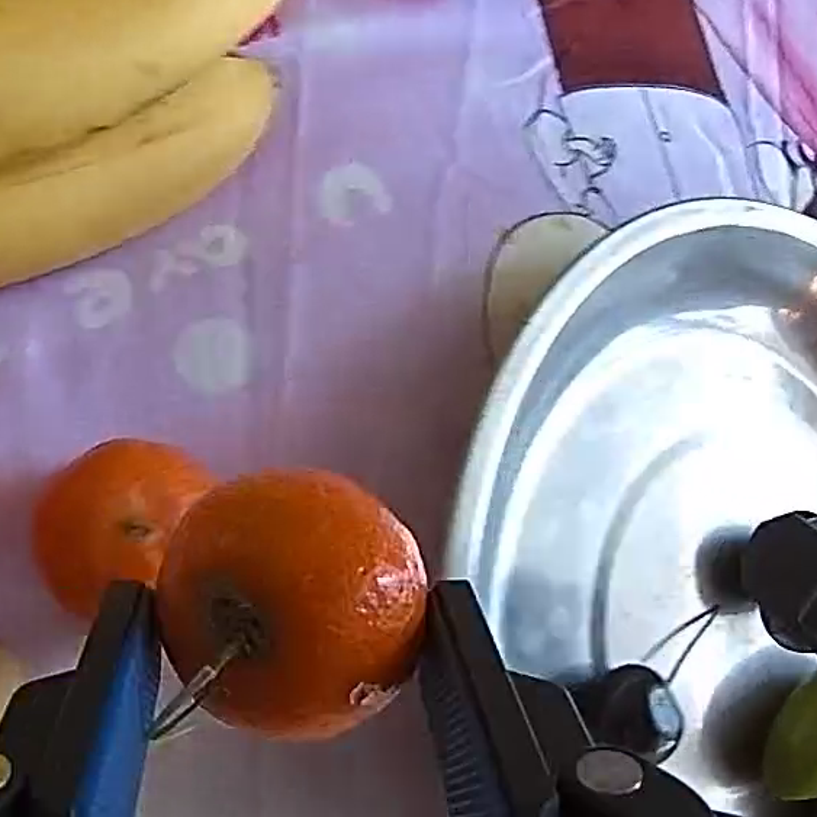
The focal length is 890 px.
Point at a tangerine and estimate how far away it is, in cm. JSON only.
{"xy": [288, 571], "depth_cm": 11.7}
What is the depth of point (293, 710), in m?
0.12
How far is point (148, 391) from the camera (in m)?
0.22
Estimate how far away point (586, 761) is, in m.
0.09
